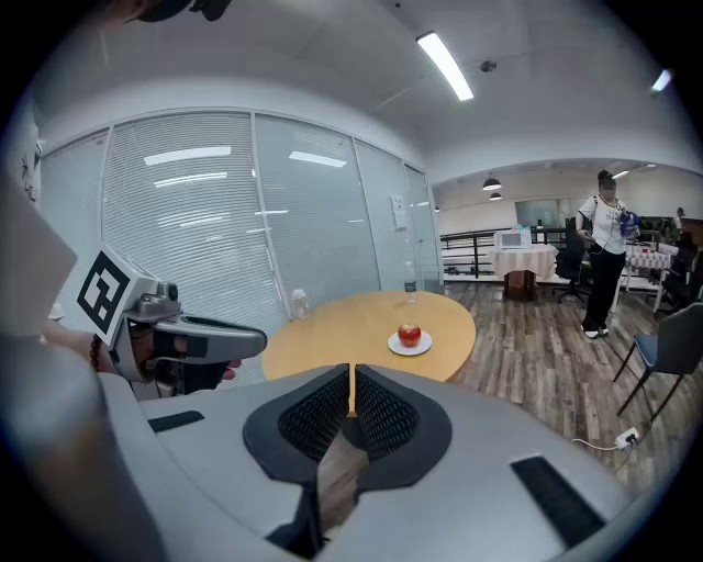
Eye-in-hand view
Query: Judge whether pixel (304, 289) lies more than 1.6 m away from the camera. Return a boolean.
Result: False
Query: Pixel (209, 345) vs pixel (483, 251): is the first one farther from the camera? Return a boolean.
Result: False
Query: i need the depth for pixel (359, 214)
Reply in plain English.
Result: Approximately 1.6 m.
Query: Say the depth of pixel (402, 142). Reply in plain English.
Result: About 2.2 m.
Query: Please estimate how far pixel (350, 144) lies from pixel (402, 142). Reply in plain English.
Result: Straight line: 1.4 m.
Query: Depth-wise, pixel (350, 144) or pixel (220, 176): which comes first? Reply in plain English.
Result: That would be pixel (220, 176).
